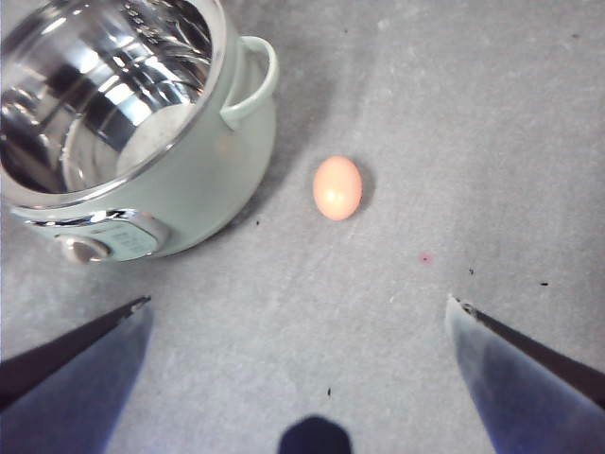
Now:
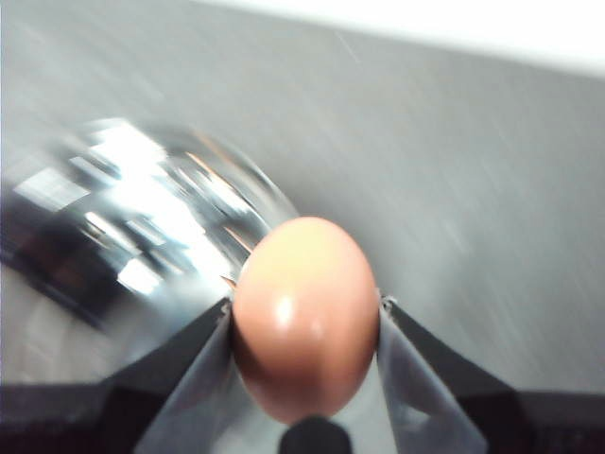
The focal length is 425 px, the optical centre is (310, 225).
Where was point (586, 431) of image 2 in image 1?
on the gripper
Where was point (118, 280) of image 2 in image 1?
[108, 100]
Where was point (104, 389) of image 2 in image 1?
on the gripper
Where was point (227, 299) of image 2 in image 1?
on the gripper
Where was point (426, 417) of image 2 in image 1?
on the gripper
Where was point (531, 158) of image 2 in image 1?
out of view
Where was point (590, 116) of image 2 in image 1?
out of view
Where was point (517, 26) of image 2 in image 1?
out of view
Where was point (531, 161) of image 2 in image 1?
out of view
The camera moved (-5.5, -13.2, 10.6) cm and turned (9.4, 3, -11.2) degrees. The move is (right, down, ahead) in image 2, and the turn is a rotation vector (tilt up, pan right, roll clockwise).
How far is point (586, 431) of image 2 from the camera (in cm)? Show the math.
In image 1: it moves with the camera, so can't triangulate
Estimated depth ~ 5.4 cm
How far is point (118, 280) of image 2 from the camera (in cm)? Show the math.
In image 1: (108, 100)
Lens distortion: small
Corrected for the turn = (108, 100) rotated by (-9.4, -3, 11.2) degrees = (110, 133)
Shift in y = 133 - 280 = -147 px
Pixels from centre = 133 - 225 = -92 px
Depth = (focal length * move down - pixels from centre * move ahead) / shift = (425 * (-13.2) - (-92) * 10.6) / (-147) = (-5610 - (-975.2)) / (-147) = -4634.8 / (-147) = 31.5 cm
